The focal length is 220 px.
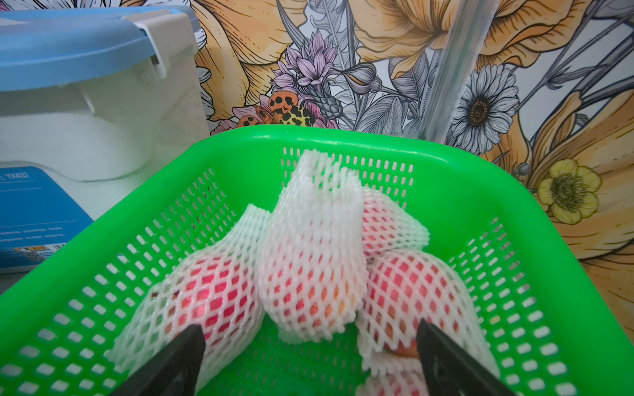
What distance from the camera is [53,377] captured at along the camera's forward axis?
0.11 metres

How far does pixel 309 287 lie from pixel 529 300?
0.12 m

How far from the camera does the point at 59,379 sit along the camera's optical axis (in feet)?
0.37

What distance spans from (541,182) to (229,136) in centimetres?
36.2

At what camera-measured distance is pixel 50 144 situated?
0.14m

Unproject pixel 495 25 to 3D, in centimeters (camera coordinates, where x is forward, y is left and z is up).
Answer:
(31.7, -26.3, 24.2)

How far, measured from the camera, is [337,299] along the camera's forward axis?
11.4cm

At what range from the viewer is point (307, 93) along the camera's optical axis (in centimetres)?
40.3

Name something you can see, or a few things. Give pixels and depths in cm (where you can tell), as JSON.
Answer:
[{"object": "bright green plastic lattice basket", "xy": [309, 137], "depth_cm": 21.9}, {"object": "white foam mesh nets", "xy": [309, 247]}]

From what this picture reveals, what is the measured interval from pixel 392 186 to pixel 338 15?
28.3cm

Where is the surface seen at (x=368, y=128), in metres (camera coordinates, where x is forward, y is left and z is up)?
(0.456, -0.117, 0.151)

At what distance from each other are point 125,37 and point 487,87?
1.429 feet

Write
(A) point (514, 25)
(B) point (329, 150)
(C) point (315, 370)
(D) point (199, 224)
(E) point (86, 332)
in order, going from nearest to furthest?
1. (E) point (86, 332)
2. (C) point (315, 370)
3. (D) point (199, 224)
4. (B) point (329, 150)
5. (A) point (514, 25)

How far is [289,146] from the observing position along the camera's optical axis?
0.746 feet

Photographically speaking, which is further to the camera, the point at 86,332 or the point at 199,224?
the point at 199,224

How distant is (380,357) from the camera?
4.57 inches

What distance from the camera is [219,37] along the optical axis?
342mm

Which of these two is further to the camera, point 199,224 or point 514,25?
point 514,25
